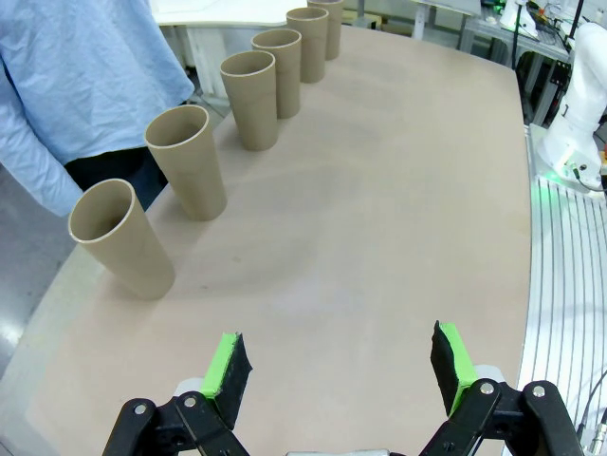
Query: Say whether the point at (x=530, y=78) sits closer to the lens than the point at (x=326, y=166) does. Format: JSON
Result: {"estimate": false}
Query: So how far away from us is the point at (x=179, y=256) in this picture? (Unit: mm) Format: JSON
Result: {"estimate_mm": 484}
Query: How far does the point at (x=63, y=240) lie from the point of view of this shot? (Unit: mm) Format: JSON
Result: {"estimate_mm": 1637}
